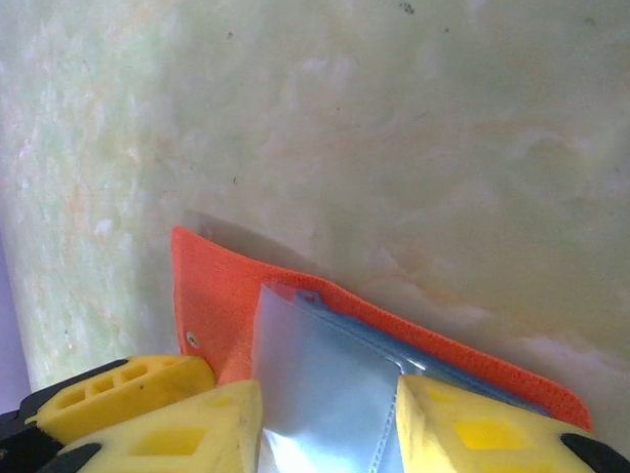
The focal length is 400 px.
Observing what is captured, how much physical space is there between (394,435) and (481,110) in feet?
0.262

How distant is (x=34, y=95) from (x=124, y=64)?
0.485ft

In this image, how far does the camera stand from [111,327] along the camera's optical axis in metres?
0.252

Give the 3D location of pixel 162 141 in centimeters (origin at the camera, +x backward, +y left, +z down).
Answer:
(-17.2, 6.5, -4.1)

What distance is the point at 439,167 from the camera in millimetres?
91

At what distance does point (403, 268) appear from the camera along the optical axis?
10.2 centimetres

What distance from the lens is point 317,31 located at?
108 mm

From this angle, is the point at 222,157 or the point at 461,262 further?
the point at 222,157

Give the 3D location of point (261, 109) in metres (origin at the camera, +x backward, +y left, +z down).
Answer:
(-0.128, 0.017, -0.041)

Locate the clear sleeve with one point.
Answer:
(319, 375)

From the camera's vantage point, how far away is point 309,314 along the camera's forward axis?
0.378 ft

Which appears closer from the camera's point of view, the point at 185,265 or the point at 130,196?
the point at 185,265

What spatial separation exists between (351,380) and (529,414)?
0.158 ft

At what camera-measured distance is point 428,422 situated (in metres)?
0.068

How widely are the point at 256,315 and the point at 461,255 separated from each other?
0.073m

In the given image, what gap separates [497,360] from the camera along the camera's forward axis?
88mm

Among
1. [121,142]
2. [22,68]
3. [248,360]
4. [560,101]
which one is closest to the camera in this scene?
[560,101]

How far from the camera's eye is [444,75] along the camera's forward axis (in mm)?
87
